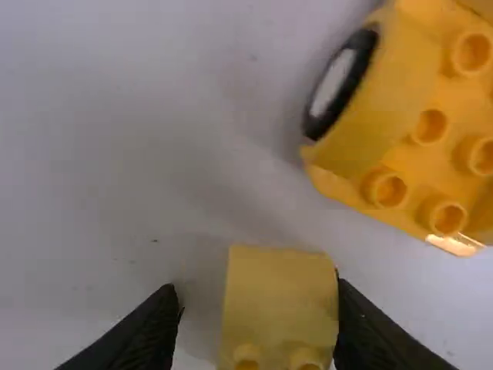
The gap between the jaw tips and the small yellow block is about 1.9 centimeters.
